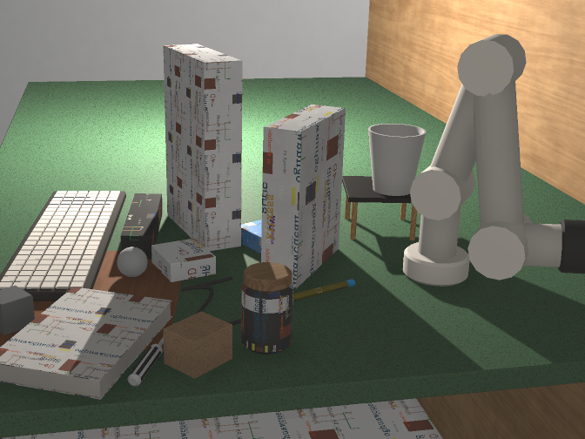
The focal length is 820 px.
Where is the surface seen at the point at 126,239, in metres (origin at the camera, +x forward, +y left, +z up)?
(1.212, 0.246, -0.030)

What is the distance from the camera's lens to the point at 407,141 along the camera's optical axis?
1.267m

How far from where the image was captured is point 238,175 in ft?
4.077

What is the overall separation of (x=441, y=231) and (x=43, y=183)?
804 millimetres

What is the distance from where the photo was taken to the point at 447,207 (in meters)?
1.123

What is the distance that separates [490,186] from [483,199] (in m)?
0.019

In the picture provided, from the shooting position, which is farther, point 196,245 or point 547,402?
point 547,402

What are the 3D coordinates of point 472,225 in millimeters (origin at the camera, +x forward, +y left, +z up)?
(1408, -307, -10)

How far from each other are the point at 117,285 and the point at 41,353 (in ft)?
0.787

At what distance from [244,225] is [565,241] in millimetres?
498

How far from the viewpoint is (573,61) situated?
60.86 inches

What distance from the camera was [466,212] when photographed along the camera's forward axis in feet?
4.814

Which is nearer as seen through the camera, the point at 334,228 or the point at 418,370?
the point at 418,370

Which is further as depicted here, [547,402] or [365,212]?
[547,402]

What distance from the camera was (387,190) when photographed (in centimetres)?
130.6

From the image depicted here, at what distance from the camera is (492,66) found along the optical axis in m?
1.041

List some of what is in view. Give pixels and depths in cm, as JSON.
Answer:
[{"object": "block", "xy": [10, 309], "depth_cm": 98.2}, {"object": "cup", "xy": [394, 157], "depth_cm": 127.8}, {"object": "box", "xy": [302, 189], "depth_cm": 110.1}, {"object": "screwdriver", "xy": [145, 364], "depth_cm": 90.5}]

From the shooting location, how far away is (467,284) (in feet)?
3.847
